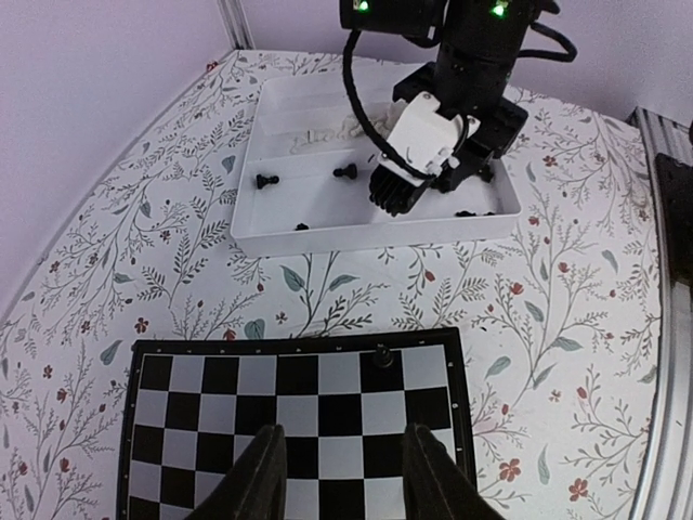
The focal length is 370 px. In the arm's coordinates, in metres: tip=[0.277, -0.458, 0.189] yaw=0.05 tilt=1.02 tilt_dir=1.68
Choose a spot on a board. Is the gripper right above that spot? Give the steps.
Board: at (292, 374)
Where the gripper would land: (368, 457)
Offset right in the picture ≈ -0.056 m
Offset up in the picture ≈ 0.063 m
Picture right, in the arm's axes = (cos(yaw), sin(yaw)) = (cos(0.05), sin(0.05)) = (0.999, 0.050)
Picture up, in the arm's axes = (-sin(yaw), cos(yaw)) = (-0.050, 0.999)
Move = offset right * picture right + offset up * picture up = -0.056 * (0.999, 0.050) + 0.063 * (-0.050, 0.999) = (-0.059, 0.060) m
Target = tip + move = (0.277, -0.458) + (-0.059, 0.060) = (0.218, -0.398) m
Length of the move = sqrt((-0.059)^2 + 0.060^2) = 0.084 m
Lined up (within 0.02 m)? 0.084 >= 0.02, so no
